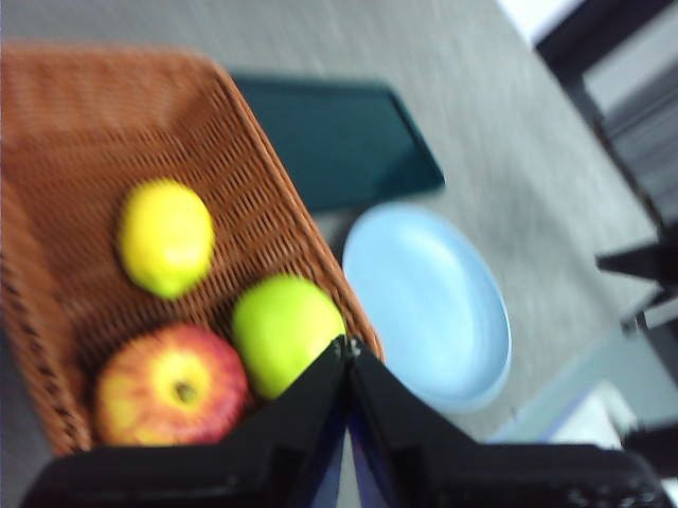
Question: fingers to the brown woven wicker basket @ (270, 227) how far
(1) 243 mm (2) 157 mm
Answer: 1

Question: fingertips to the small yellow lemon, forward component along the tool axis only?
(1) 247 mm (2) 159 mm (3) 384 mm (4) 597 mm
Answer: 2

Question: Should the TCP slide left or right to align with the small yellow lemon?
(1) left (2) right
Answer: 1

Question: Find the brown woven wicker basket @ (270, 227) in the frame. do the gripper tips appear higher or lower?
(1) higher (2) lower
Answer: 2

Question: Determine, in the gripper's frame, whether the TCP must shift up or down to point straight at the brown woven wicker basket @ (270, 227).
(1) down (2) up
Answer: 1

